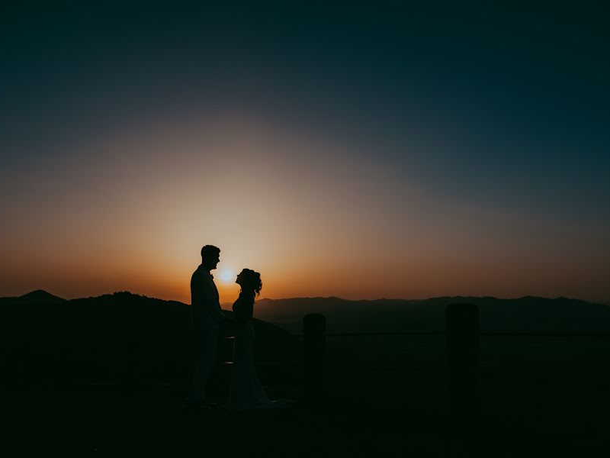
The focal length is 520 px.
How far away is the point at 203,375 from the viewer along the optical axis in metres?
9.27

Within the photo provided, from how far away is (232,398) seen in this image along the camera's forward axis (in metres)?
9.09

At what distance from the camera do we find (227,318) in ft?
30.3

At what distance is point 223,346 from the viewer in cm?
1219

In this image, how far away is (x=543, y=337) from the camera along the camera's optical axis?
19.8ft

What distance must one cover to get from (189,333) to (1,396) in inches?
234

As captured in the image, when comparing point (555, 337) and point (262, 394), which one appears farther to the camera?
point (262, 394)

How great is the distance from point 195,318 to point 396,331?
3.57m

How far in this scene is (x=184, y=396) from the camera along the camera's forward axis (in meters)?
11.6

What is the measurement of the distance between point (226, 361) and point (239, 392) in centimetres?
308

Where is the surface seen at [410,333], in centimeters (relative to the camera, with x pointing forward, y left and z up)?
(802, -162, -160)

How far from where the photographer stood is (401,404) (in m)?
8.61

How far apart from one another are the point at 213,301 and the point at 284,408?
225 cm

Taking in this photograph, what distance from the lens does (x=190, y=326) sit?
9.63 m

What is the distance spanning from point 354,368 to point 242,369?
1.98m

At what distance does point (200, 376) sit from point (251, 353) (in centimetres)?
97

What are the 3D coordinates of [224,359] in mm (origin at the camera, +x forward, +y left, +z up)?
(12079, 1857, -3022)

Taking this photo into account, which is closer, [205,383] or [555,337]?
[555,337]

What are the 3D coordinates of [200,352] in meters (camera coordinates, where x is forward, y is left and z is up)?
(9.25, 1.84, -2.18)

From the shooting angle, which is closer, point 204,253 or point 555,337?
point 555,337

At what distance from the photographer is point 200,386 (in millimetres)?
9266
